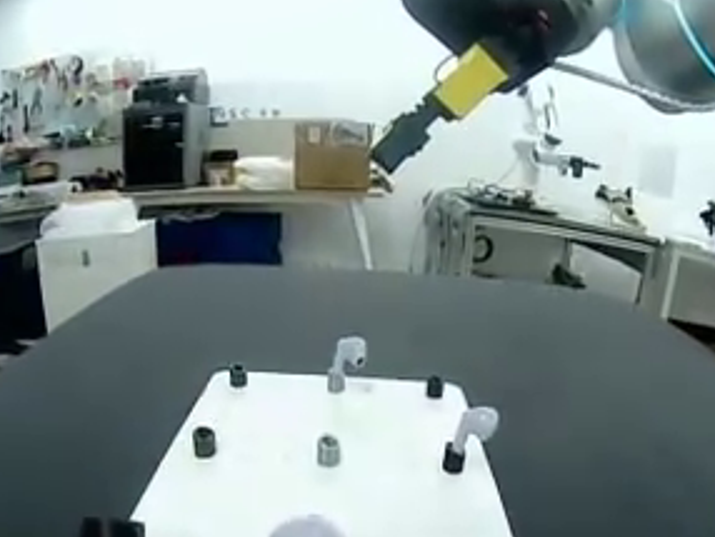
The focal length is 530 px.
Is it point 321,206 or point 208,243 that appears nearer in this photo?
point 208,243

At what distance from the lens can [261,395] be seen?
302mm

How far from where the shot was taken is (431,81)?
9.641 feet

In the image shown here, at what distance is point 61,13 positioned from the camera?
9.427 ft

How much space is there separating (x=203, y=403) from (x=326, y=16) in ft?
10.054

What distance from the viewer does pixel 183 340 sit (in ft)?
1.348

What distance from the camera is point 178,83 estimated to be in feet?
8.515

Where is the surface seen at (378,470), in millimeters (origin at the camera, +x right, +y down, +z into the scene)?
(11, 94, 233)

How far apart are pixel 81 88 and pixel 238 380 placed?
10.987ft

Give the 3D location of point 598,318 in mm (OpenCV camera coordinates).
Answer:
(284, 44, 580)

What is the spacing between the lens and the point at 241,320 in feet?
1.531

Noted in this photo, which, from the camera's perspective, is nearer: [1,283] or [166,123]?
[1,283]

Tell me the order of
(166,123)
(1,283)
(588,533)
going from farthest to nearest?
(166,123) → (1,283) → (588,533)

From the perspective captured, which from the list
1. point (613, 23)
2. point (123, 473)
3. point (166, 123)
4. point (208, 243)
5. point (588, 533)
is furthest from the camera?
point (208, 243)

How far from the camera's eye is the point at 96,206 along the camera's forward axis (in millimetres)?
2042

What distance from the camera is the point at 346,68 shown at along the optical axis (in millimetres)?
2943

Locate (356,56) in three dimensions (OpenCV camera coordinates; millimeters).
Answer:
(9, -1266, 2930)

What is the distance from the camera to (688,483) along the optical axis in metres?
0.247

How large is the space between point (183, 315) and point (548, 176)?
2623 millimetres

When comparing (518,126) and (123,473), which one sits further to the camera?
(518,126)

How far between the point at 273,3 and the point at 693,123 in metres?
2.667

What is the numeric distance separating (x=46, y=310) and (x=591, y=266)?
285.2 cm

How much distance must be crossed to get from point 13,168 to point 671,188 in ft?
13.022
